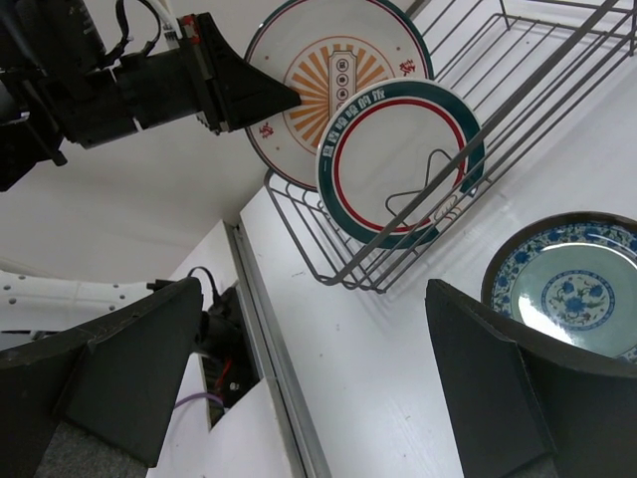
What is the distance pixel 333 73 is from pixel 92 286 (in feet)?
1.29

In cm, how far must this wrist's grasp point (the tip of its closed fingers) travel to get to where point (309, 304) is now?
40.7

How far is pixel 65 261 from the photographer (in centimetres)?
75.4

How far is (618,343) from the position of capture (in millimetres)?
295

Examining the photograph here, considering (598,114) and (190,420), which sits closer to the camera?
(598,114)

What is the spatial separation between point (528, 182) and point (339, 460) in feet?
1.16

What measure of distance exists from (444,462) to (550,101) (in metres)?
0.39

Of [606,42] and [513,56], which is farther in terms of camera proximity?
[513,56]

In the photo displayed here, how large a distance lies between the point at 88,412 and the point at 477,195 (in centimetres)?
43.0

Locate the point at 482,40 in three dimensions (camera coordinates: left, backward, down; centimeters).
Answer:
(-22.1, -55.2, -27.9)

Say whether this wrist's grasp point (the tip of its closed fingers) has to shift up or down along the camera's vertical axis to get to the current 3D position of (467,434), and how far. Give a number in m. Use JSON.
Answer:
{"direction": "down", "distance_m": 0.035}

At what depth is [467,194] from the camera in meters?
0.41

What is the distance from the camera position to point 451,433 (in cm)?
34.9

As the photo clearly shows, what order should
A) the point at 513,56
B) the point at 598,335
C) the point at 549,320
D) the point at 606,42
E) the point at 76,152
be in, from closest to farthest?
the point at 598,335, the point at 549,320, the point at 606,42, the point at 513,56, the point at 76,152

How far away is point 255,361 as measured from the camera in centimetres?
55.4

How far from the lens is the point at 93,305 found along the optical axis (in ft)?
1.56

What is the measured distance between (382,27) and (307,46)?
0.247 feet

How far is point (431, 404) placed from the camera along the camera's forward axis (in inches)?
14.68

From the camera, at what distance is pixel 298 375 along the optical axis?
1.643ft

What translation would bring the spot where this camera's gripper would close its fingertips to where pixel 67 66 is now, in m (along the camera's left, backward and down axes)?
(0.187, -0.137, -0.145)

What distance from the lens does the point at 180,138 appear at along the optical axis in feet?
2.28

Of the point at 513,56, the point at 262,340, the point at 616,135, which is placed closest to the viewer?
the point at 616,135

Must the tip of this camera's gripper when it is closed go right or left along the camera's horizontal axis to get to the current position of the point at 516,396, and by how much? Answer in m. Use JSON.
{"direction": "right", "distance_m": 0.044}

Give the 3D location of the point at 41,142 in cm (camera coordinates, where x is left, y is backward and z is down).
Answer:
(22.6, -30.5, -7.4)

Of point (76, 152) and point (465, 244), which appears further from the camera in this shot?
point (76, 152)

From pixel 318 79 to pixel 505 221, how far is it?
24.0cm

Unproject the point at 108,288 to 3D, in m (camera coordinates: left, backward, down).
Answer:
(0.279, -0.496, 0.067)
